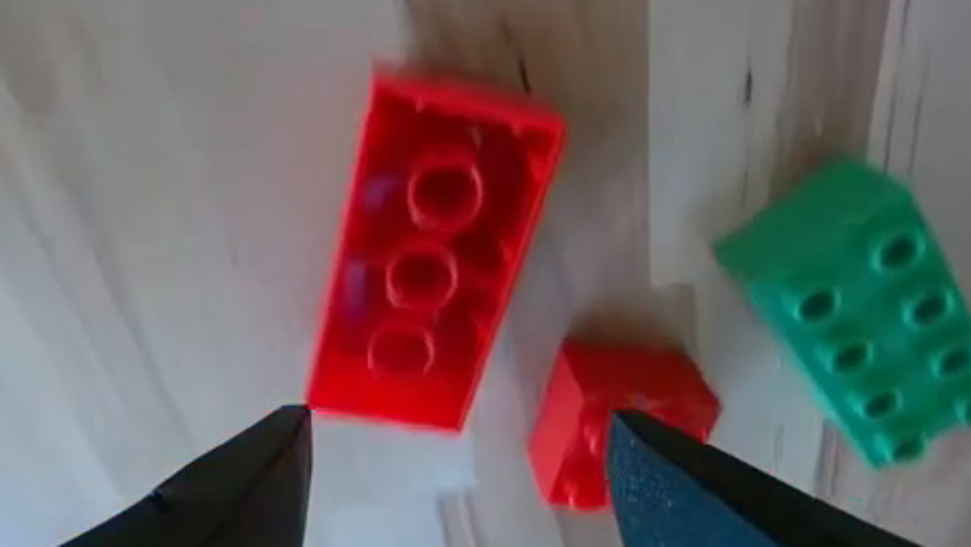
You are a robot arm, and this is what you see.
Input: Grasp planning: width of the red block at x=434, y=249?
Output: 31 millimeters.
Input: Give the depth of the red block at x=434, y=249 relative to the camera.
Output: 121 millimeters.
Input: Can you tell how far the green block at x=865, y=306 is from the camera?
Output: 133 millimeters.
